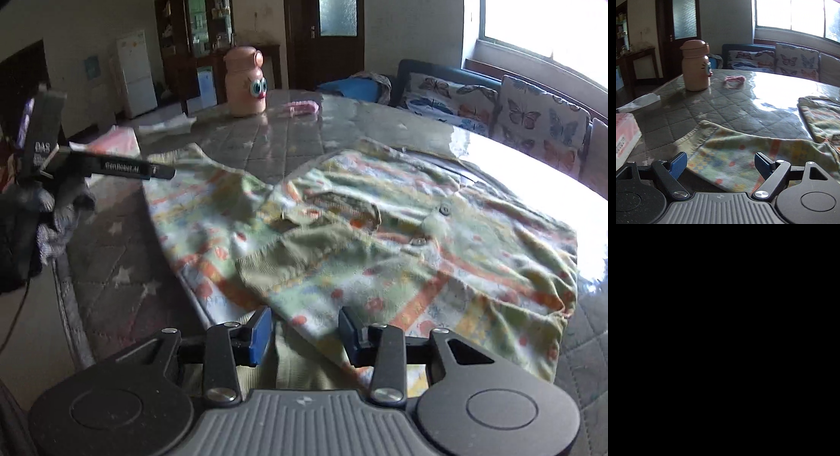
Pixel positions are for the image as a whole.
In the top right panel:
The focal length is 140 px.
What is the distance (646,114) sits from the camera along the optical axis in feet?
1.000

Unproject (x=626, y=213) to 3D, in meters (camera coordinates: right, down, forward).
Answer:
(-0.041, 0.041, 0.034)

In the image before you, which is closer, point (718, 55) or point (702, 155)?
point (702, 155)

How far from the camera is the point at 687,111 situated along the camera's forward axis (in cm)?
31.2

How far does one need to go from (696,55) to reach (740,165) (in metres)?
0.318

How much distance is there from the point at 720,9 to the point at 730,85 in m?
1.847

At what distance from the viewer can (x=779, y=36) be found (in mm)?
2134

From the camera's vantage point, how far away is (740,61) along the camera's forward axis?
1.684 meters

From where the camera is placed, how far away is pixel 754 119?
0.933ft

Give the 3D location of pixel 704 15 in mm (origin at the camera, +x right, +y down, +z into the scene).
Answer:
(-324, -1464, 1718)

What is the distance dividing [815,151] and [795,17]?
2.855 m

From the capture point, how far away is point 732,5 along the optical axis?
5.162 feet

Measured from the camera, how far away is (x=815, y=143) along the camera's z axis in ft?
0.629

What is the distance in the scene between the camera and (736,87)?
0.433 metres

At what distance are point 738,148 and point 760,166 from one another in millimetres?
92

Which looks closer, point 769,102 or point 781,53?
point 769,102

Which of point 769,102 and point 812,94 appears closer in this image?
point 769,102

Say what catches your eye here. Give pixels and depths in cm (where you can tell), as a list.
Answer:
- loose white tissue (639, 102): 35.1 cm
- peach cartoon bottle (696, 71): 38.4 cm
- ribbed cuff (701, 133): 23.3 cm
- pink hair band (735, 80)
